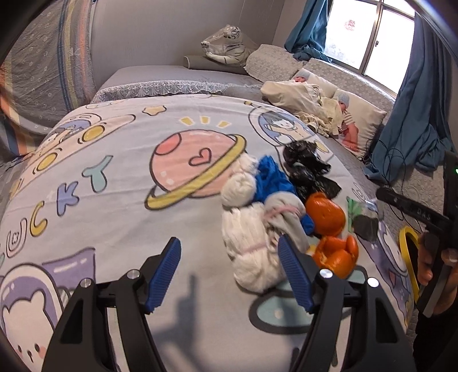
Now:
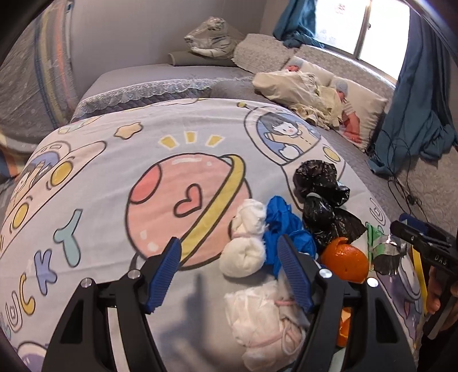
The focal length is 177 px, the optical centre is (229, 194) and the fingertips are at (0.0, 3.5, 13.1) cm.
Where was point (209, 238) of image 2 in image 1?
[214, 182]
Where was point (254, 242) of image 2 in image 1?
[248, 176]
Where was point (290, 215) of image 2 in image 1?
[277, 168]
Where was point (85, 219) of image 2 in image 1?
[115, 162]
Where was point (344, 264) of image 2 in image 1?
[321, 210]
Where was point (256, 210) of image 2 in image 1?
[251, 158]
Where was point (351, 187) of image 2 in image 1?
[335, 171]
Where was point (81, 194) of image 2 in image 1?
[111, 146]
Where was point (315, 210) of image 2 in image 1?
[298, 172]
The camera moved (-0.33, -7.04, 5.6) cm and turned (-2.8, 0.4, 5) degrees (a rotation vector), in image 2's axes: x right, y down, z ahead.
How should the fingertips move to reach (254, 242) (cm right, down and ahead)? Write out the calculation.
In image 1: (248, 176)
Lens distortion: small
With the camera's turn undone = (248, 176) rotated by (2.8, -0.4, -5) degrees = (245, 166)
Parallax in y = 166 - 242 = -76 px
Pixels from centre = 166 - 194 = -28 px
Depth = (focal length * move down - pixels from centre * move ahead) / parallax = (177 * (-7.04) - (-28) * 5.6) / (-76) = (-1246.08 - (-156.8)) / (-76) = -1089.28 / (-76) = 14.3 cm
Right of the camera = (x - centre x) * depth / focal length = (254 - 229) * 14.3 / 177 = 2.0 cm
Down from the camera = (y - centre y) * depth / focal length = (242 - 194) * 14.3 / 177 = 3.9 cm
Offset = (right, down, depth) - fingertips = (2.0, 3.9, 14.3) - (0.0, 3.5, 13.1) = (2.0, 0.4, 1.2) cm
Between the fingers? maybe
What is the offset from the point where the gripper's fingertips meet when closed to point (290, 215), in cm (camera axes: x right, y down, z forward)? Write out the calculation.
In image 1: (277, 168)
Lens distortion: small
With the camera's turn undone = (277, 168) rotated by (2.8, -0.4, -5) degrees = (273, 155)
Parallax in y = 155 - 215 = -60 px
Pixels from centre = 155 - 194 = -39 px
Depth = (focal length * move down - pixels from centre * move ahead) / parallax = (177 * (-7.04) - (-39) * 5.6) / (-60) = (-1246.08 - (-218.4)) / (-60) = -1027.68 / (-60) = 17.1 cm
Right of the camera: about 6.3 cm
Down from the camera: about 2.1 cm
Offset = (right, down, depth) - fingertips = (6.3, 2.1, 17.1) - (0.0, 3.5, 13.1) = (6.3, -1.4, 4.0) cm
Between the fingers? no
